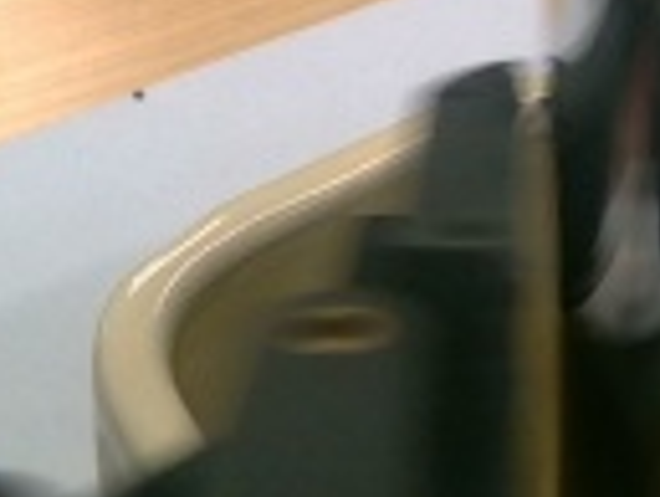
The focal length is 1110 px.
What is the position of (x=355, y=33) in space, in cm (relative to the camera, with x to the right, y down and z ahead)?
(0.8, -6.1, 31.4)

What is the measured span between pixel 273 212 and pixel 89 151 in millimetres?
160

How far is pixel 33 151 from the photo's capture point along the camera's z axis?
277mm

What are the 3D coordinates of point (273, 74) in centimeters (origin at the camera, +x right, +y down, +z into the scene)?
(-1.4, -4.7, 30.1)

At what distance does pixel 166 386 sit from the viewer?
0.100 metres

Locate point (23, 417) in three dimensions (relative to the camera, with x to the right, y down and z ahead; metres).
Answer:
(-0.058, 0.032, 0.233)

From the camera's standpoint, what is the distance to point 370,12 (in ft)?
1.048

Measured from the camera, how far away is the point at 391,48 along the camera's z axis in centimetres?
31.1

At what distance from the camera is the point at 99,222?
26.5cm

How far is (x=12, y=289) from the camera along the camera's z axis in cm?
25.1

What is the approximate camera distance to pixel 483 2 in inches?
12.90

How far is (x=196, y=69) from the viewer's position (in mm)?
299

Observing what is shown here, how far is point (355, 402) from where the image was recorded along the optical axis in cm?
6.8

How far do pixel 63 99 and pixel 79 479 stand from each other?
0.127 metres
